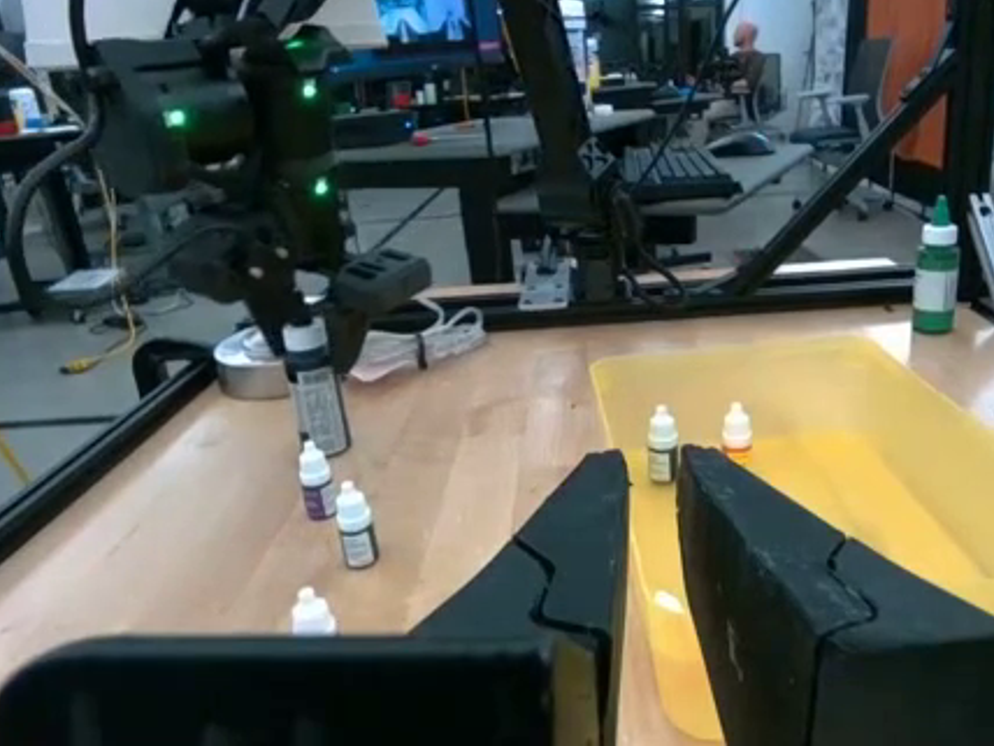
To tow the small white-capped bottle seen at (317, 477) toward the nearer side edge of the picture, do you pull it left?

yes

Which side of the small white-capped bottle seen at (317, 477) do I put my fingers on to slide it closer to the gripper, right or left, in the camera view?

left

